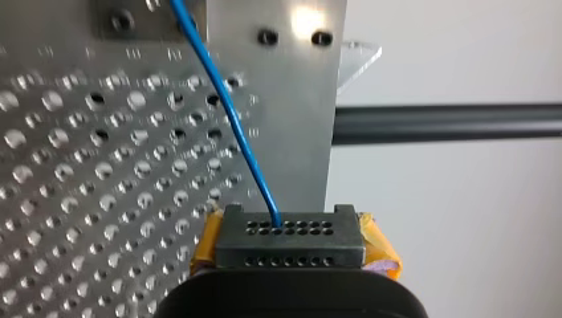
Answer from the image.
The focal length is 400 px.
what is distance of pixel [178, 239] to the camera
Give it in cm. 24.7
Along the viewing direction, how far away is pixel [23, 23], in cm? 18.4
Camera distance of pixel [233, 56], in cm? 21.2
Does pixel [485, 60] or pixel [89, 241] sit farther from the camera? pixel [485, 60]
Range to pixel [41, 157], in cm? 20.9
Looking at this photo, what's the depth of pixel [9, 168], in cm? 20.8
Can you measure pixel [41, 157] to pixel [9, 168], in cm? 1.7
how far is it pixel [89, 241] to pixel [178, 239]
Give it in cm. 5.0
